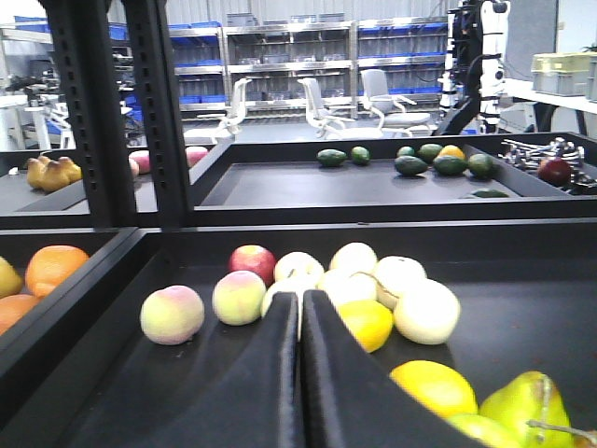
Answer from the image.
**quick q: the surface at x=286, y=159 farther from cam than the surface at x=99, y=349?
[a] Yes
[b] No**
[a] Yes

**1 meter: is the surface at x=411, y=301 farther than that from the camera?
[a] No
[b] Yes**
[a] No

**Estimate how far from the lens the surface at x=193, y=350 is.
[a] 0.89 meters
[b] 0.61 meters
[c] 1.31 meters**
[b] 0.61 meters

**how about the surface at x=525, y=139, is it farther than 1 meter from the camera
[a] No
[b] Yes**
[b] Yes

